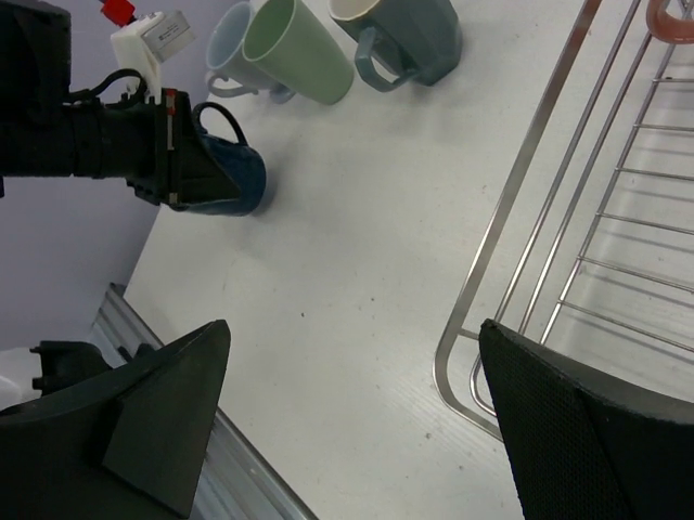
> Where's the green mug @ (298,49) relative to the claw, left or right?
I'd say left.
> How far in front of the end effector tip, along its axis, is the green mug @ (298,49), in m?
The green mug @ (298,49) is 0.34 meters ahead.
